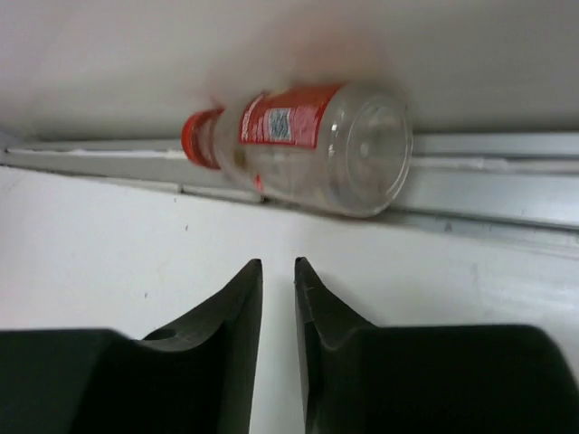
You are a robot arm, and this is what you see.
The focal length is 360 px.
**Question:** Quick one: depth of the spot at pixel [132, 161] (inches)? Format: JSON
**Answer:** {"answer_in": 13.4}

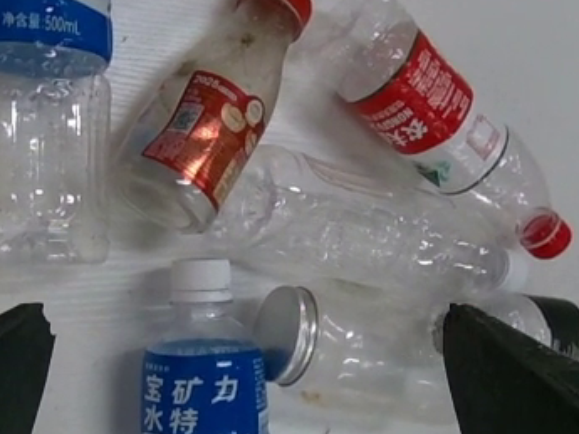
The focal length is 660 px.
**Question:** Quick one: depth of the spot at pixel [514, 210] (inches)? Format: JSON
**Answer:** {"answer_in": 17.3}

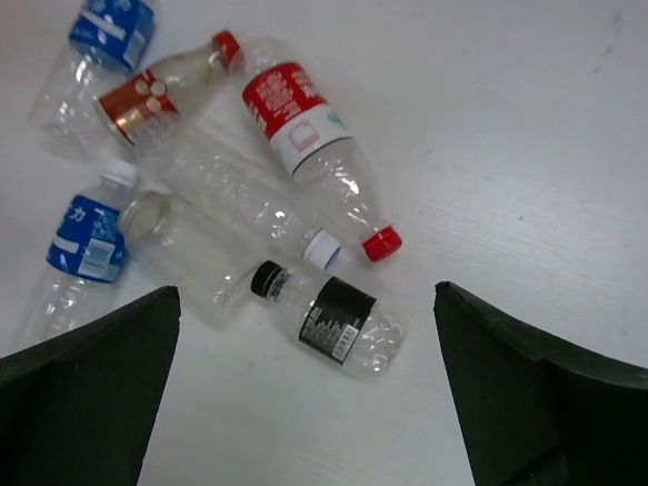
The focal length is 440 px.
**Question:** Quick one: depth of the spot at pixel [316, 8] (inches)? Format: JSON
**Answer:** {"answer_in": 17.5}

